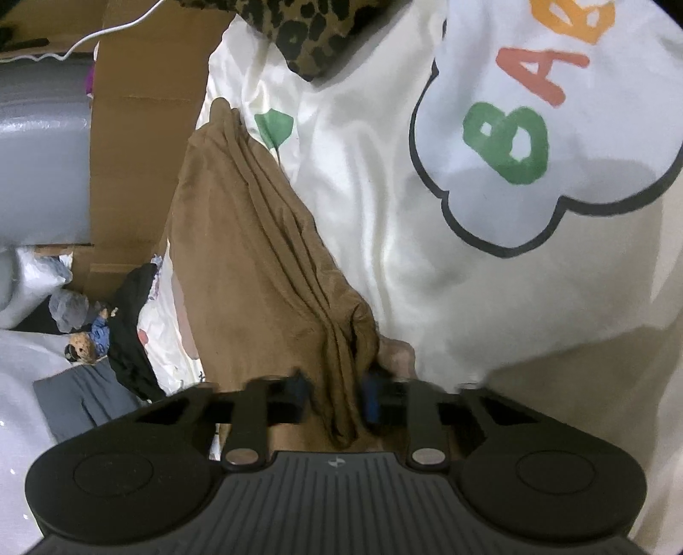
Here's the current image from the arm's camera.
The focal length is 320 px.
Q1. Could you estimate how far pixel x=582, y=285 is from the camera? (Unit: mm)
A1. 75 millimeters

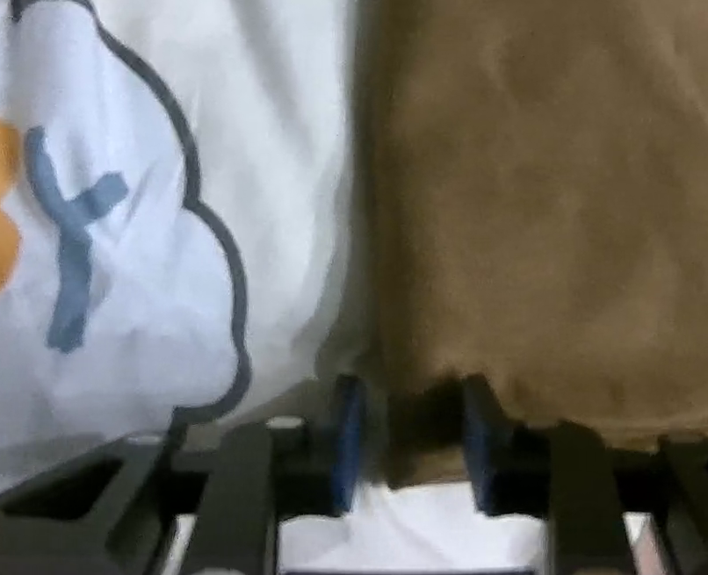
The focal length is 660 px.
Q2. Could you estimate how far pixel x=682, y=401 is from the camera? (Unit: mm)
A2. 214 millimeters

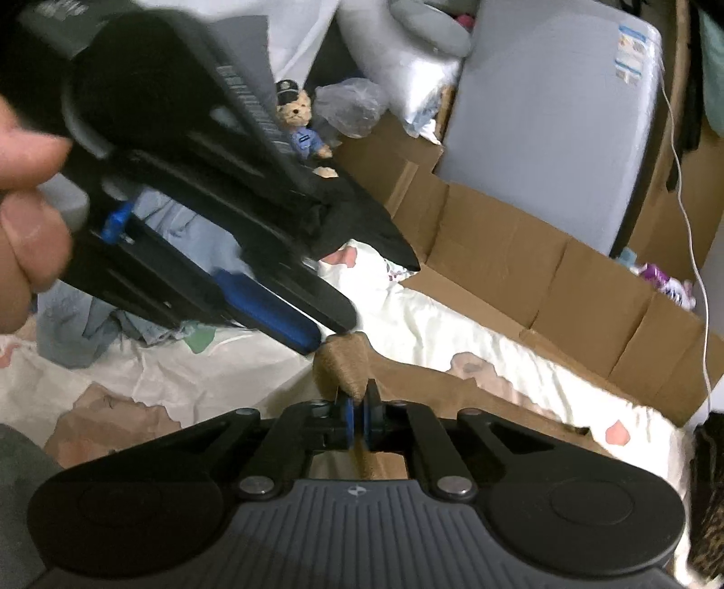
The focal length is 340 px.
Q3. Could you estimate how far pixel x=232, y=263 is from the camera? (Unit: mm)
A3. 476 millimeters

